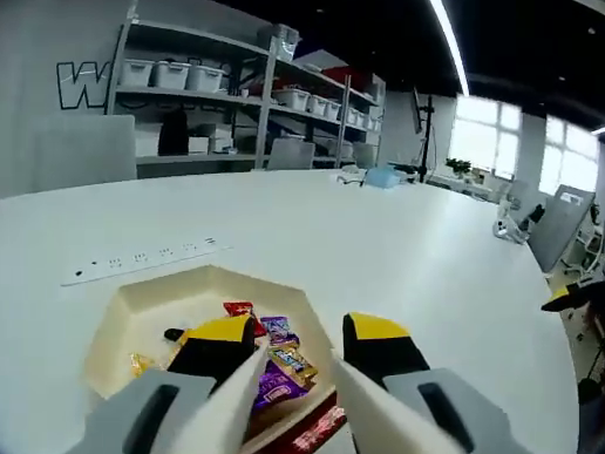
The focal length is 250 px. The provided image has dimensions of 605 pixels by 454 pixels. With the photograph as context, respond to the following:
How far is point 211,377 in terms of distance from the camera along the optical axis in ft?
0.21

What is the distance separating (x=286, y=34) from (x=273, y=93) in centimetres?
75.1

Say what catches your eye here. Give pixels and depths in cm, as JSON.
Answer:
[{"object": "cream hexagonal container", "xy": [115, 330], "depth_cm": 15.6}, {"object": "gold-and-blue wrapped candy", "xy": [293, 364], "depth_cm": 17.1}, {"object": "broad white table", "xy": [385, 242], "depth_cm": 49.2}, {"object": "power strip", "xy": [144, 259], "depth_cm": 30.1}]

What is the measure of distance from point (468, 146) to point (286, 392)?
5630 mm

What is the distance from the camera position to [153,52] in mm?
1577

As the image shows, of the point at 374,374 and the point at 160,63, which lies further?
the point at 160,63

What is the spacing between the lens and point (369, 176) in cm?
116.5

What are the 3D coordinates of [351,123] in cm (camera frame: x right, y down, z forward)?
(74.5, -154.5, 346.7)

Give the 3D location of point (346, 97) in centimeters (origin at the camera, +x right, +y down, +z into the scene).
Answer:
(62.7, -178.7, 309.4)

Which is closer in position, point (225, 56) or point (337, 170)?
point (337, 170)

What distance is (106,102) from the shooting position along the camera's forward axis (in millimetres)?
1495

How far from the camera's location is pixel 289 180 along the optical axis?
1.04m

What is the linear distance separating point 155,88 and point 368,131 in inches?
140.98

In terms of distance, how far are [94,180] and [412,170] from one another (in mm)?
1714

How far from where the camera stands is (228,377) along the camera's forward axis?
0.214ft

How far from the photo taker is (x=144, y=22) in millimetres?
1043

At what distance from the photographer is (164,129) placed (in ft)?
6.29

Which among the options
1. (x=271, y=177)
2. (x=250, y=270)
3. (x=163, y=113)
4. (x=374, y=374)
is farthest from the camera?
(x=163, y=113)
